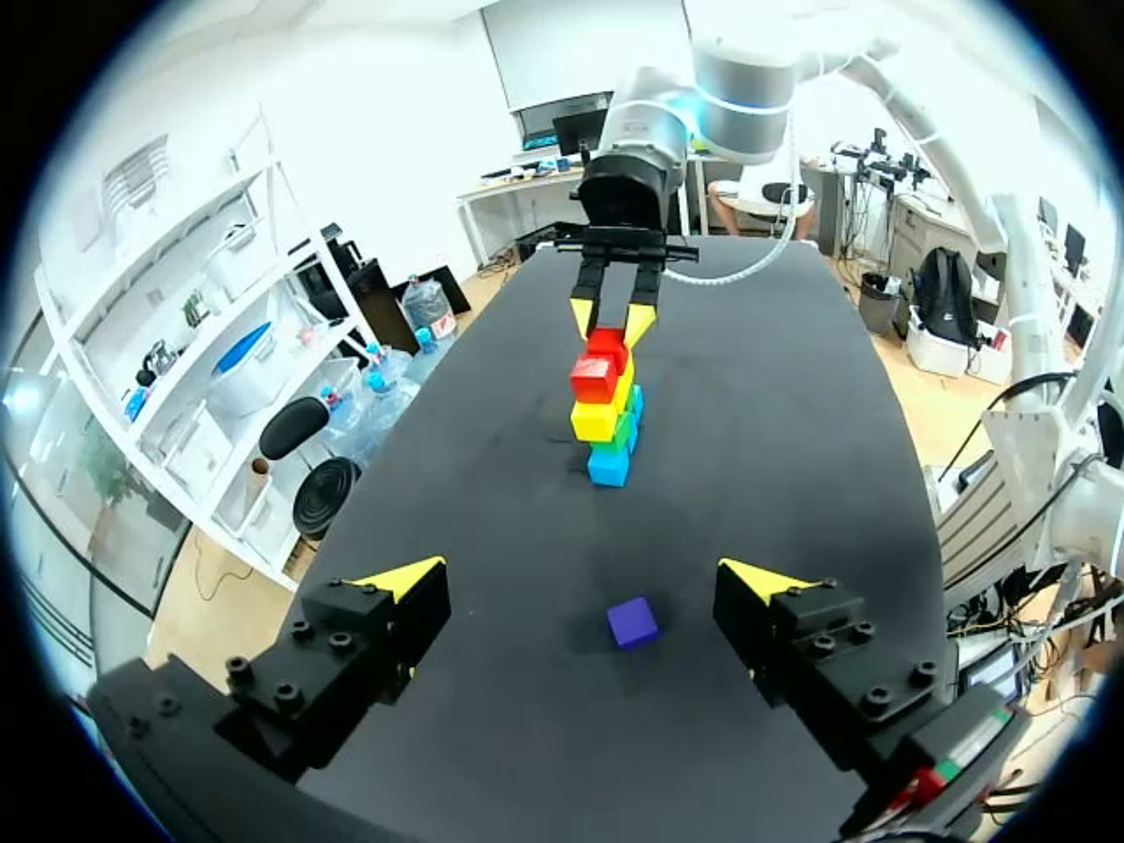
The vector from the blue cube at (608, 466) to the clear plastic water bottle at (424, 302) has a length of 201 cm.
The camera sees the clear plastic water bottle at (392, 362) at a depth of 137 cm.
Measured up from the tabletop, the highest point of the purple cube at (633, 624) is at 3 cm.
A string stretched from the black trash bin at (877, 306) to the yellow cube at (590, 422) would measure 196 cm.
